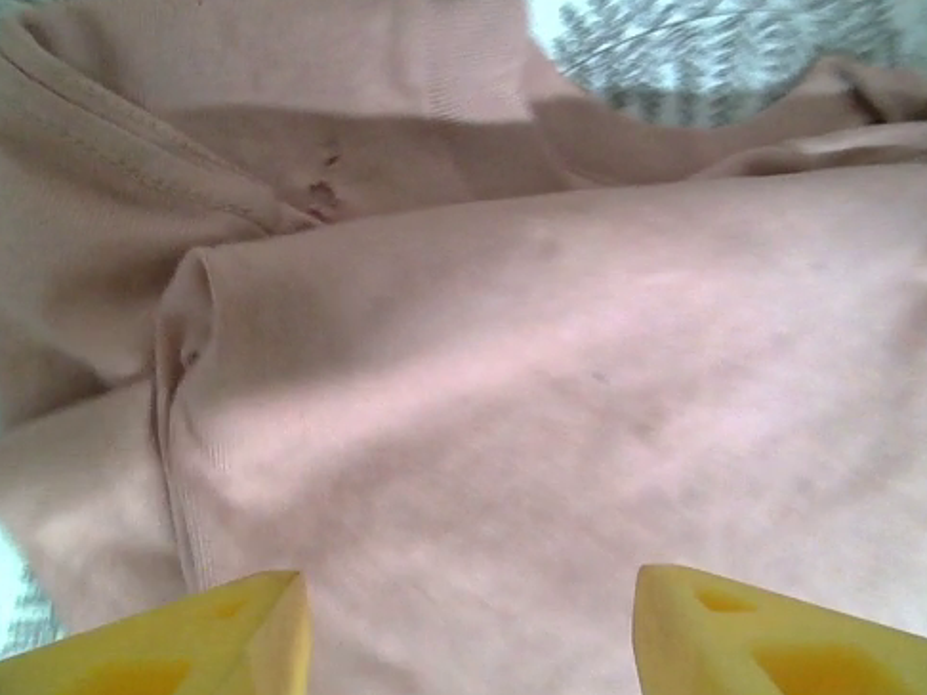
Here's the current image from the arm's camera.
**Question:** Should the TCP slide left or right to align with the pink cloth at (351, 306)?
**Answer:** left

**Question:** Should the gripper go up or down in the onboard camera view so it's aimed squarely at the pink cloth?
**Answer:** up

**Question:** The pink cloth — how far ahead of the fingertips along the approach axis, in cm? Number only.
**Answer:** 4.3

